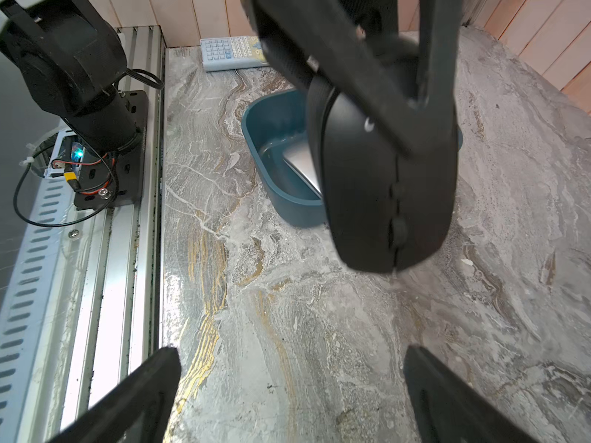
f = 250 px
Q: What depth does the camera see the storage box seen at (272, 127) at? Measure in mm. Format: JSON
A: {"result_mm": 332}
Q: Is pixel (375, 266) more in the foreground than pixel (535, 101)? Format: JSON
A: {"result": true}
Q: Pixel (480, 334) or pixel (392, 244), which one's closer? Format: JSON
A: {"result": "pixel (392, 244)"}
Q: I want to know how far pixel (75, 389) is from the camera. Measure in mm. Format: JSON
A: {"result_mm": 207}
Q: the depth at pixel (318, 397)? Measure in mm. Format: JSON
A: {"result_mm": 215}
